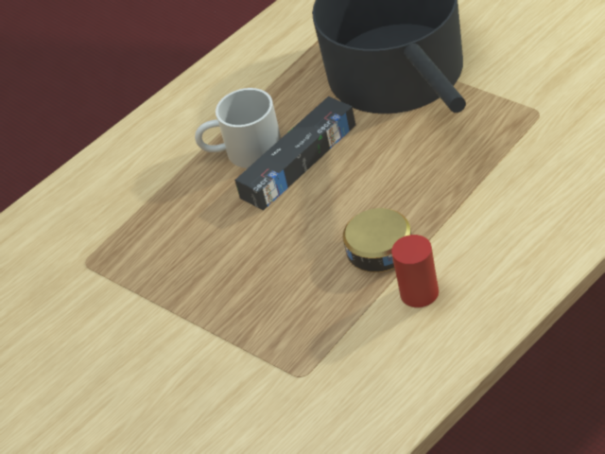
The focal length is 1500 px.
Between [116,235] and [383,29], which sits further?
[383,29]

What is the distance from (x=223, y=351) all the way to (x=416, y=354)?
0.236 metres

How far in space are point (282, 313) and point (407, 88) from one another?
0.388 metres

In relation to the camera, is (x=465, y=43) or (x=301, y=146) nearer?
(x=301, y=146)

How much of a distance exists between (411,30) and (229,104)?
314 millimetres

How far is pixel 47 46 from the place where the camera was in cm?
344.3

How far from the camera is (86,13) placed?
3.507m

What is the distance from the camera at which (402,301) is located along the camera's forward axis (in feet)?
5.966

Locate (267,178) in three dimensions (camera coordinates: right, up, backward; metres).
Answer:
(-0.046, 0.064, -1.958)

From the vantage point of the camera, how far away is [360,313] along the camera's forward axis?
1.815 meters

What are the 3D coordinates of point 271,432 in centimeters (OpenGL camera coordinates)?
(-3.5, -23.5, -171.5)

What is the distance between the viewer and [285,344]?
1.802 metres

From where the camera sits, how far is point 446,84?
6.132ft

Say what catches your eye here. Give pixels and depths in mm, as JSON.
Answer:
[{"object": "box", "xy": [295, 152], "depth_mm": 1983}, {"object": "pot", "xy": [392, 67], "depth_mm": 1998}]

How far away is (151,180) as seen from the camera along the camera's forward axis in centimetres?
205.2

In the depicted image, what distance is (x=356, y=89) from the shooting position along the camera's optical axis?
2.044 m

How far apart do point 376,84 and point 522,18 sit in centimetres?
27.6
